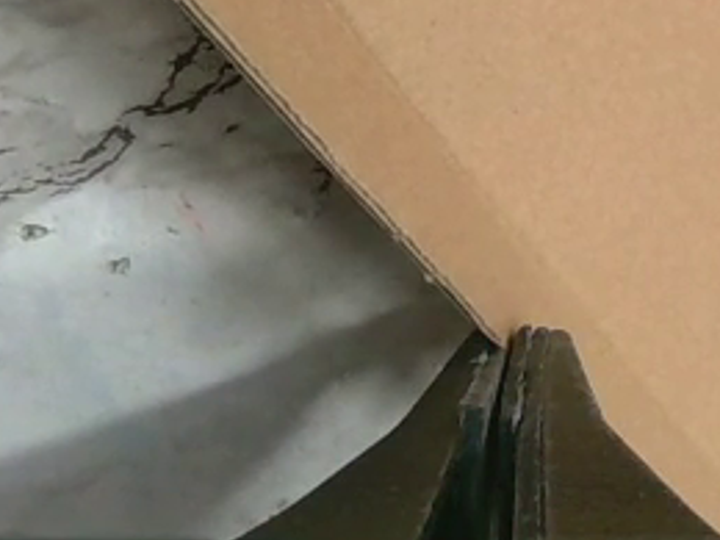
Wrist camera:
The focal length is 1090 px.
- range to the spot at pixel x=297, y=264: 15.3 centimeters
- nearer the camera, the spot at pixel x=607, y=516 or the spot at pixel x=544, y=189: the spot at pixel x=607, y=516
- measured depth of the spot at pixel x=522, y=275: 17.3 centimeters
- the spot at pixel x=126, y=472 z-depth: 14.2 centimeters
